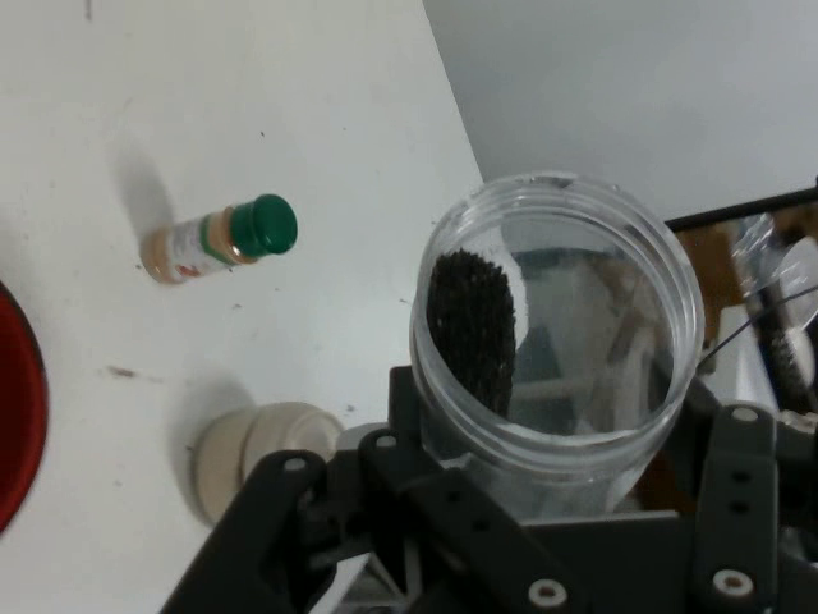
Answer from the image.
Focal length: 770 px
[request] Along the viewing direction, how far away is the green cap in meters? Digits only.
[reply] 0.447
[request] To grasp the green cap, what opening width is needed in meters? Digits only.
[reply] 0.040
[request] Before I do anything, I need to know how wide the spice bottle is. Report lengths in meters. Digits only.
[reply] 0.034
